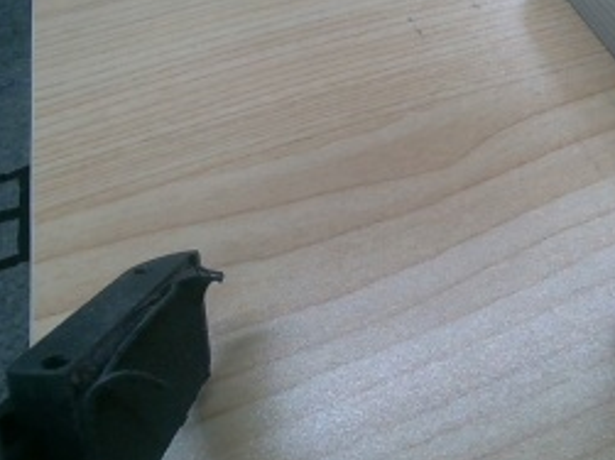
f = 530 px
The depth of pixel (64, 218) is 0.132 m.
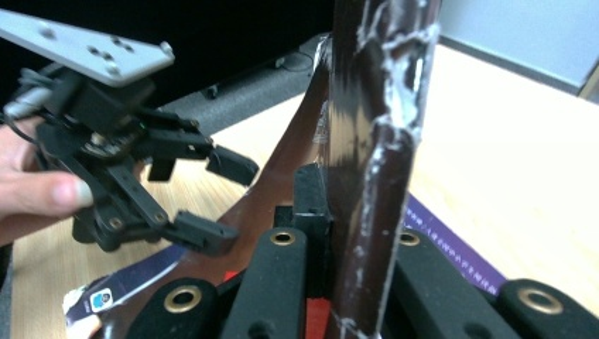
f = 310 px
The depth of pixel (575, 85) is 1.193 m.
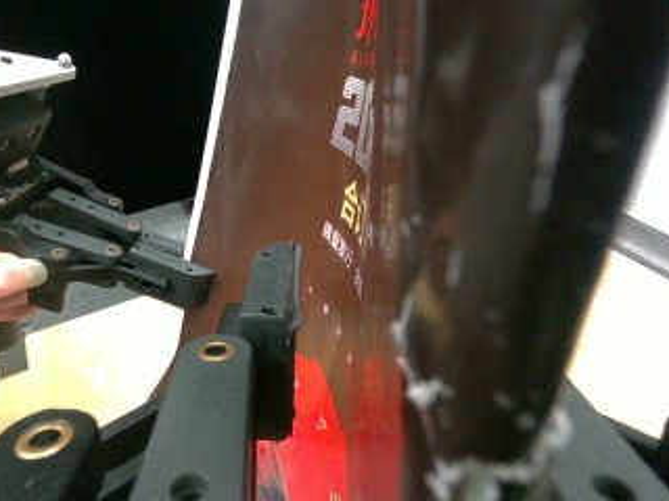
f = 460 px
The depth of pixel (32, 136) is 0.199 m.
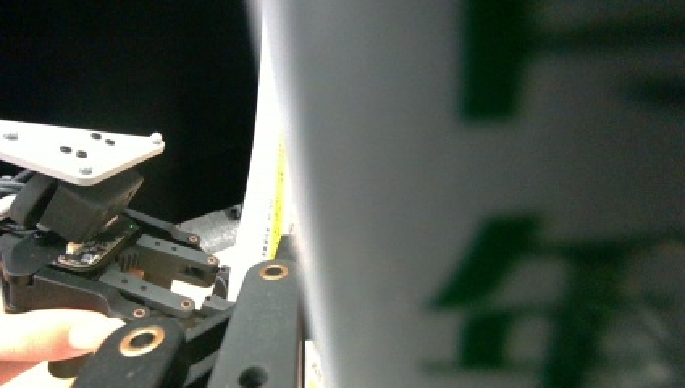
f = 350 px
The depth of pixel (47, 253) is 0.170 m.
